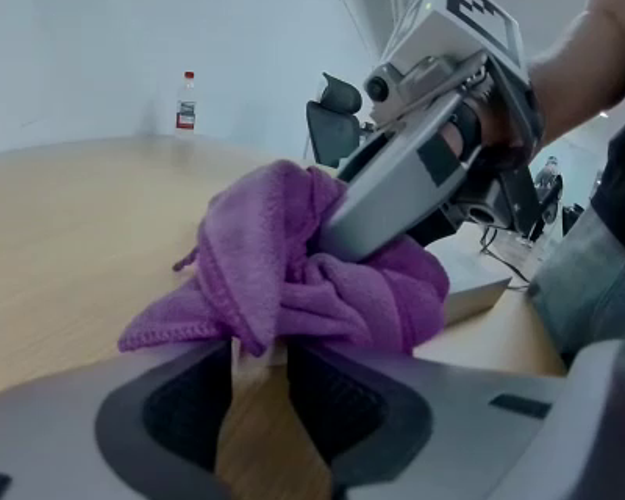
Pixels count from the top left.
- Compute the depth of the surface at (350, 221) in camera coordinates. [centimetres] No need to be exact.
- about 12 centimetres
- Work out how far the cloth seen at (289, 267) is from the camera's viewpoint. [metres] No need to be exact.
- about 0.11 metres
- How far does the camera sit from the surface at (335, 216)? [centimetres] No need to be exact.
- about 12 centimetres
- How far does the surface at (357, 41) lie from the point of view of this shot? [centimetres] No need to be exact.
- about 225 centimetres
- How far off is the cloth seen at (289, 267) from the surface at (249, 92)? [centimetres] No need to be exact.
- about 132 centimetres
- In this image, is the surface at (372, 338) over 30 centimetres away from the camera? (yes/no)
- no
